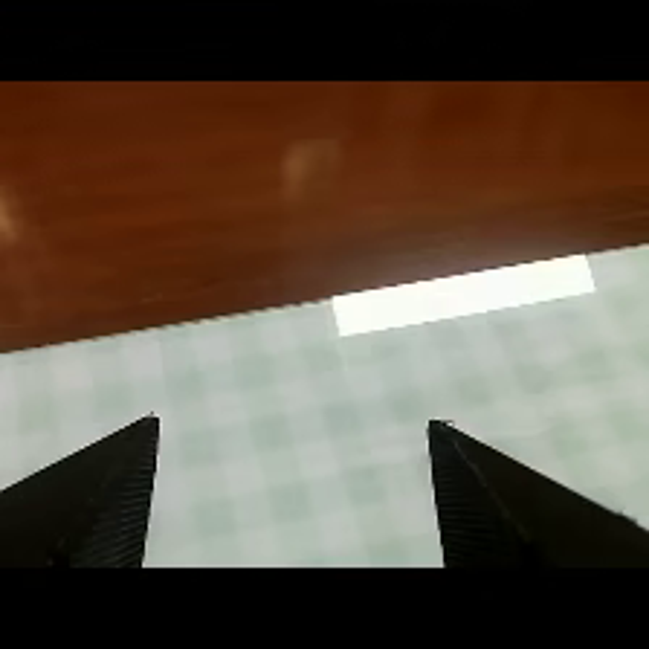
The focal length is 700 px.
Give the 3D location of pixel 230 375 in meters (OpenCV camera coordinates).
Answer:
(-0.078, 0.043, 0.754)

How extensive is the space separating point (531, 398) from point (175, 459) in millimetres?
393

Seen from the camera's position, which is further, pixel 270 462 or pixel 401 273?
pixel 401 273

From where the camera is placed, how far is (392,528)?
677 millimetres

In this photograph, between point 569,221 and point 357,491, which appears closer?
point 357,491

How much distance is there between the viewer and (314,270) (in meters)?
0.850

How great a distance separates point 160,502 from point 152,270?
11.13 inches

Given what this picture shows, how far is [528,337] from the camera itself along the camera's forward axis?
2.678ft

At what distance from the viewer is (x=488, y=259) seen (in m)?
0.875

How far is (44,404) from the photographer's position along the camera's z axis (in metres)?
0.718

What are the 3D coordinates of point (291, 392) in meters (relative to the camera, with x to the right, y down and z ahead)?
(-0.012, 0.061, 0.748)

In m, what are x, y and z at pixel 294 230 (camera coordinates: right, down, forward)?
(-0.010, -0.129, 0.851)

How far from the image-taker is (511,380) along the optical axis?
0.782 metres

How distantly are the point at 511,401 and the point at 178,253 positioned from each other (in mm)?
419

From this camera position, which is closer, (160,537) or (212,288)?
(160,537)

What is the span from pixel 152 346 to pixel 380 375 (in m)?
0.254

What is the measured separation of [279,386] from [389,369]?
0.411 feet

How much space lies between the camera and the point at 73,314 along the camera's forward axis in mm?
796

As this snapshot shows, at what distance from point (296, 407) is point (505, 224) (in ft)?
1.261

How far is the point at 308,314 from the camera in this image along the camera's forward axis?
806mm

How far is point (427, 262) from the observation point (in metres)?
0.864
